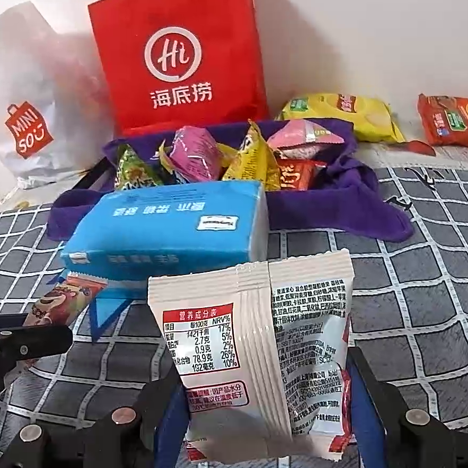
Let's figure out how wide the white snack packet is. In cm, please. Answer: About 5.3 cm across.
